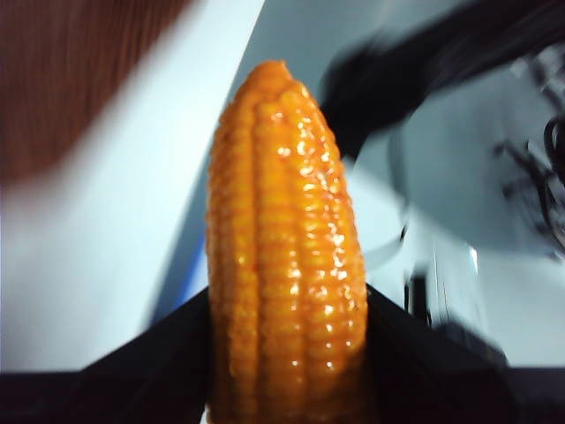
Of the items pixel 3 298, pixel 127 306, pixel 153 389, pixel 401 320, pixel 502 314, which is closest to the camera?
pixel 153 389

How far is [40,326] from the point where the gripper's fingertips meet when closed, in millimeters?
214

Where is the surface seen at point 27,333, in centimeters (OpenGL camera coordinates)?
(-16.8, -7.8, -25.8)

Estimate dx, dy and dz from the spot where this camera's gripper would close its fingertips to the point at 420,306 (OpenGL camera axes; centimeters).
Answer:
(17.5, -9.7, -40.0)

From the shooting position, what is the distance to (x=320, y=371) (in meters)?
0.090

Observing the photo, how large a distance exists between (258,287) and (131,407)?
35mm

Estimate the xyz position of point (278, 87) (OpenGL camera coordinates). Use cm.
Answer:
(-0.3, 3.3, -10.5)

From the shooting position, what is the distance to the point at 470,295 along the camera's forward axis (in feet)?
2.089

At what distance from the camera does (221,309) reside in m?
0.096

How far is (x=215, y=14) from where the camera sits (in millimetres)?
471

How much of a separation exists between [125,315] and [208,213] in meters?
0.232

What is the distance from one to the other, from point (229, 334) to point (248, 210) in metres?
0.029

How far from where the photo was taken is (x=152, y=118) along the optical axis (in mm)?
366

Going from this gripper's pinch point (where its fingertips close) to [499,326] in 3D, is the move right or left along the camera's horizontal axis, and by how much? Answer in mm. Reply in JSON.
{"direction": "right", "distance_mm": 333}

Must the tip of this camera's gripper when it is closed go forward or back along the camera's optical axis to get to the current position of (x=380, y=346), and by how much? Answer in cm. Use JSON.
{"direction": "back", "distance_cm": 3.0}

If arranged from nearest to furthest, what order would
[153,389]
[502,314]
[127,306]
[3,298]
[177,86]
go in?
[153,389] < [3,298] < [127,306] < [177,86] < [502,314]

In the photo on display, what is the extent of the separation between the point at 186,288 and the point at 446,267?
1.431ft

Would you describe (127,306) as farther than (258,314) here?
Yes

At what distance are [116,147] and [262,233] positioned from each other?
283 millimetres

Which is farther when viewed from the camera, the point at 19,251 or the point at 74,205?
the point at 74,205

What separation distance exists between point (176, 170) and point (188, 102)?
81 millimetres

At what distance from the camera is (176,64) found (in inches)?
15.94

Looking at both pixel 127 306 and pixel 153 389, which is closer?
pixel 153 389

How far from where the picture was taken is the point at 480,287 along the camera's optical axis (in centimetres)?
66.7

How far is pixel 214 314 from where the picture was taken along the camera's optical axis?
9.9cm

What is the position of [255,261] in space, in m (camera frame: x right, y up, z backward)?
(-0.008, -0.011, -0.094)

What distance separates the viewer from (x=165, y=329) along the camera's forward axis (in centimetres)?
9.6
